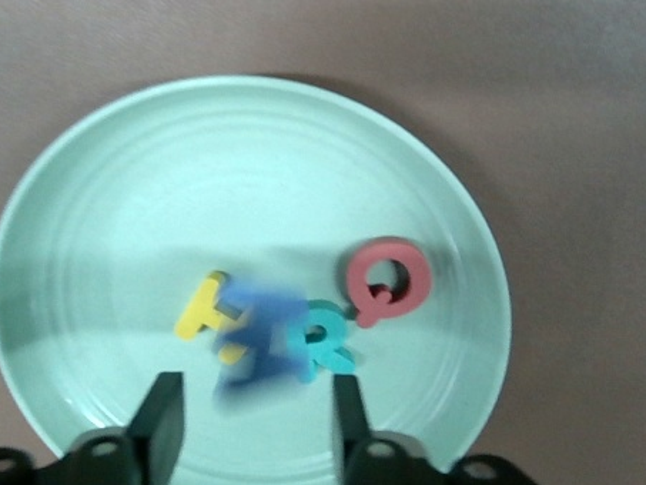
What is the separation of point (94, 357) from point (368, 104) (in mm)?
158

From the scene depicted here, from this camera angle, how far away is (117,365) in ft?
0.794

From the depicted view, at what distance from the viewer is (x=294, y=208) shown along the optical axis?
21.7 centimetres

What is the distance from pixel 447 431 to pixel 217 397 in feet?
0.325

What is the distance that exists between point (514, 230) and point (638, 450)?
125 mm

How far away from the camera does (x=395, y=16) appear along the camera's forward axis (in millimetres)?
195

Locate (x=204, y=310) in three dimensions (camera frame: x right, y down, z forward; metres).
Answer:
(-0.049, 0.028, 0.226)

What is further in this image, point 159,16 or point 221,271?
point 221,271

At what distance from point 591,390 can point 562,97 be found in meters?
0.130

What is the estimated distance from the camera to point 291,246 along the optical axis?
22.3 centimetres

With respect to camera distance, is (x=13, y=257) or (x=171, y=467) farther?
(x=13, y=257)

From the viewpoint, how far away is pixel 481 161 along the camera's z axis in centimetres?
21.5

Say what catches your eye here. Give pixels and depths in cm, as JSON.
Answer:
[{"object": "mint green plate", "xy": [60, 234], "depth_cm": 21.3}, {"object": "yellow letter", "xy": [198, 307], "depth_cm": 22.5}, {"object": "red letter", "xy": [388, 281], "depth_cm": 22.8}, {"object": "blurred blue letter", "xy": [258, 345], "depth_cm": 23.3}, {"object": "teal letter", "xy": [328, 345], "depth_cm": 23.2}]

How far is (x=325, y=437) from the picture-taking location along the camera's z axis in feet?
0.829

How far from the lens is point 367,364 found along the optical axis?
241mm

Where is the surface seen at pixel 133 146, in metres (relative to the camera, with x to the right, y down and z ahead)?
(-0.071, -0.036, 0.200)

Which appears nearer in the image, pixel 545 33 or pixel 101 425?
pixel 545 33

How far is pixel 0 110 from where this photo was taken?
0.676 feet
